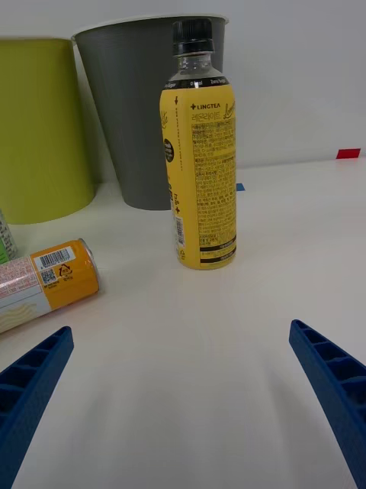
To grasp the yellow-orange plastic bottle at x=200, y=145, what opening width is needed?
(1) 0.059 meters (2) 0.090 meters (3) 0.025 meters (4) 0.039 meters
1

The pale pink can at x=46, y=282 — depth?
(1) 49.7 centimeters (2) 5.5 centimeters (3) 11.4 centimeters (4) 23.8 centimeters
4

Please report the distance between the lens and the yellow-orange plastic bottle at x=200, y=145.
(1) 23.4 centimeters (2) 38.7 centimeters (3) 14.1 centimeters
1

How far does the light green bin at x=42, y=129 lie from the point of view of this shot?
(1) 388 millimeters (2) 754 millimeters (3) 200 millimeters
1

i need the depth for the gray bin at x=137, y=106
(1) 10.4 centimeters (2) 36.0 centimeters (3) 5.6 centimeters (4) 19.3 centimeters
2

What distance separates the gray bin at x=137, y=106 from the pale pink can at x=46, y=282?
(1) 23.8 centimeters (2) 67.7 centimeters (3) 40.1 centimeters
1

